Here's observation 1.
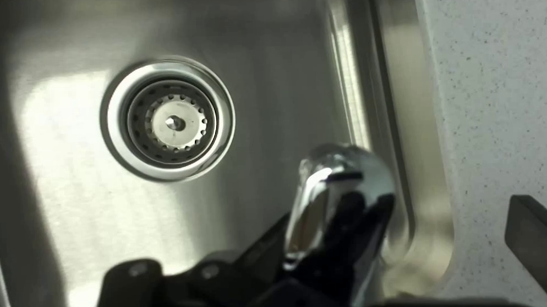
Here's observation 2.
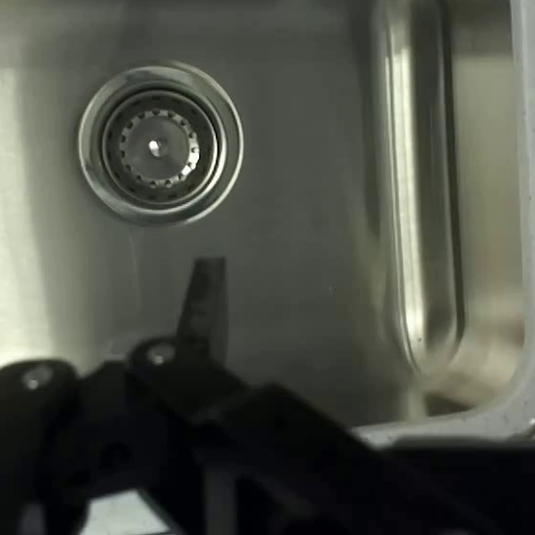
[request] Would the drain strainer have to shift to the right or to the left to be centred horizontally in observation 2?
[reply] right
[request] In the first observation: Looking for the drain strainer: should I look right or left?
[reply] left
